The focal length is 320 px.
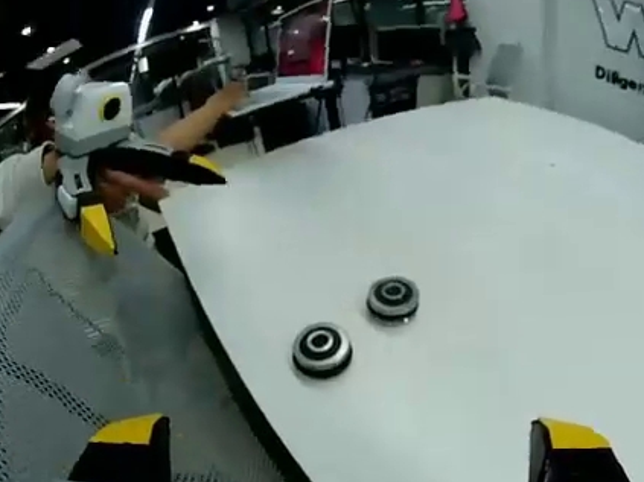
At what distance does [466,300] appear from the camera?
0.812 feet

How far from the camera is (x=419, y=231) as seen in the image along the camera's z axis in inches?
12.95

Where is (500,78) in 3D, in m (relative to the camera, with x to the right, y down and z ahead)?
(1.266, -1.229, 1.883)

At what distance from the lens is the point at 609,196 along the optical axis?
1.193 ft

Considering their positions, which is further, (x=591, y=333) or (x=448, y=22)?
(x=448, y=22)

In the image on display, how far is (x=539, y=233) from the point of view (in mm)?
307

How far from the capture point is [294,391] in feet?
0.66

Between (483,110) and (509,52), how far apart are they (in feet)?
5.59

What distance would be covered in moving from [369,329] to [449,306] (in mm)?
71

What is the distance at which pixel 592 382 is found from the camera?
6.33 inches

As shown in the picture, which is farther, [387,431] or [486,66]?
[486,66]

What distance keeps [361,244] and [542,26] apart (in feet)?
7.78

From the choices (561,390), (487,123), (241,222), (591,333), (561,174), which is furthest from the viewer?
(487,123)

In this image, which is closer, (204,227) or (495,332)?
(495,332)

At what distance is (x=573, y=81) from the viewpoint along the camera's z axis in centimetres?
149.6

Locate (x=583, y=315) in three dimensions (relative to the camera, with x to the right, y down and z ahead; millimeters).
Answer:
(231, 63, 211)

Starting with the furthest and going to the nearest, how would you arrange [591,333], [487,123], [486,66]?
[486,66], [487,123], [591,333]

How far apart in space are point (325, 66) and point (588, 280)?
0.67 meters

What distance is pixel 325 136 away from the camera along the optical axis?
0.60m

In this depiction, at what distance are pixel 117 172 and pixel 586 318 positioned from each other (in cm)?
46.3

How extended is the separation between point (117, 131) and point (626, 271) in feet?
1.83

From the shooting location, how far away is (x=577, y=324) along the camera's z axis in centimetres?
20.5

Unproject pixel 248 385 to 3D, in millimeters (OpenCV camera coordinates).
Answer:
(-54, 102, 209)
